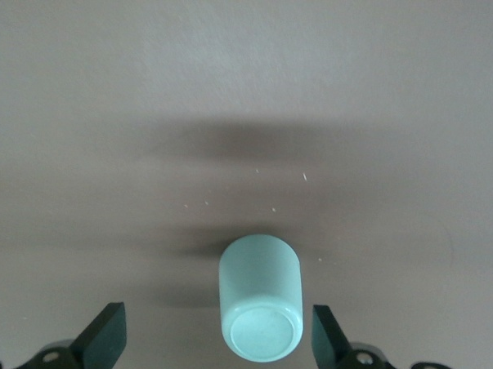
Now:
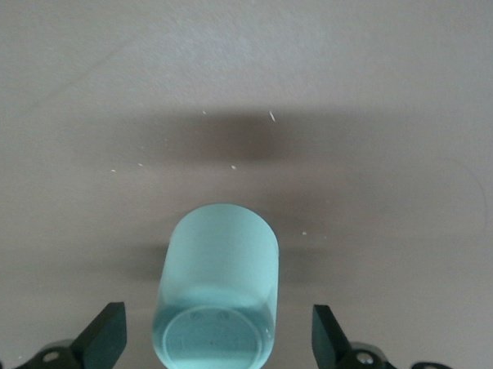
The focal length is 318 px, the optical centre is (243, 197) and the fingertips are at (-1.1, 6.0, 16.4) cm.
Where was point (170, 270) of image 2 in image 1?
[229, 284]
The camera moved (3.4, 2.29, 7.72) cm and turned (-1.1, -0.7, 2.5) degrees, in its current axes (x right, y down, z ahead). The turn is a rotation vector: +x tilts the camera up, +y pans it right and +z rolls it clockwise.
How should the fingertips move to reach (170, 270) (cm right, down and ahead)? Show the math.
Same point in image 1: (229, 284)
Lens distortion: small
Without the rotation = (229, 284) rotated by (1.1, 0.7, -2.5) degrees = (237, 278)
Shift in x = 237 - 170 = 67 px
Pixels from centre = 237 - 243 = -6 px
Depth = (focal length * move right - pixels from centre * move ahead) / shift = (318 * 3.4 - (-6) * 7.72) / 67 = (1081.2 - (-46.32)) / 67 = 1127.52 / 67 = 16.8 cm
Right of the camera = (x - centre x) * depth / focal length = (170 - 243) * 16.8 / 318 = -3.9 cm
Down from the camera = (y - centre y) * depth / focal length = (270 - 197) * 16.8 / 318 = 3.9 cm
From the fingertips = (right, down, depth) - fingertips = (-3.9, 3.9, 16.8) - (-1.1, 6.0, 16.4) = (-2.8, -2.1, 0.4) cm
Between the fingers? no
